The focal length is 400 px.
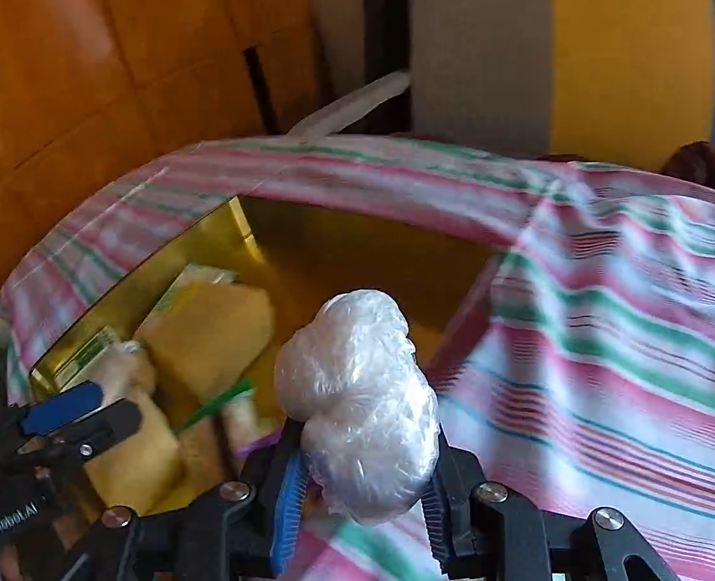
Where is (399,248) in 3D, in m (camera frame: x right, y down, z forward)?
(0.032, -0.032, 0.297)

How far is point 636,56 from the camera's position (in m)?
0.567

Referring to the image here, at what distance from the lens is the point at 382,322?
114mm

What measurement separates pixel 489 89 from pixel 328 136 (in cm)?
50.6

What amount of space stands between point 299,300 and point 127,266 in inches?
10.92

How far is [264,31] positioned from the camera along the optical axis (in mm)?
1063

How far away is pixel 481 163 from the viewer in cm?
43.2

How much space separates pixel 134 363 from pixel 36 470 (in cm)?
14.7

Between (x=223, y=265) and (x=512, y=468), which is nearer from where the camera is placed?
(x=512, y=468)

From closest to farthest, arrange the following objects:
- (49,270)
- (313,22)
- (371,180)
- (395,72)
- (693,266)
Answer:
(693,266), (371,180), (49,270), (395,72), (313,22)

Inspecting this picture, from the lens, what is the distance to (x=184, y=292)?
32.8cm

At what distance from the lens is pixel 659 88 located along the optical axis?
0.570 metres

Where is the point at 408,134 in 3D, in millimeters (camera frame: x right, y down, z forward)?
(137, -425, 1013)

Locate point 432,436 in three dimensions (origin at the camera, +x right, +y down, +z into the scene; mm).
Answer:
(19, 37, 95)

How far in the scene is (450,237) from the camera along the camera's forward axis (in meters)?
0.259

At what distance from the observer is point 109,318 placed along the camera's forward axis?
0.307m

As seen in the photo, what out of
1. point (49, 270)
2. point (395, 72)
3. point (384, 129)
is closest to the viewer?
point (49, 270)

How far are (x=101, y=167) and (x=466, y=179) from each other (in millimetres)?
862

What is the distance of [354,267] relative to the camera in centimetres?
33.4

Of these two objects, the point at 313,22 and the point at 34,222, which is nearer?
the point at 34,222

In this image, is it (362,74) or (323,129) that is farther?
(362,74)

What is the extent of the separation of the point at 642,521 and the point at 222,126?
1.248 metres

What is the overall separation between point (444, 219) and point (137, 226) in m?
0.449
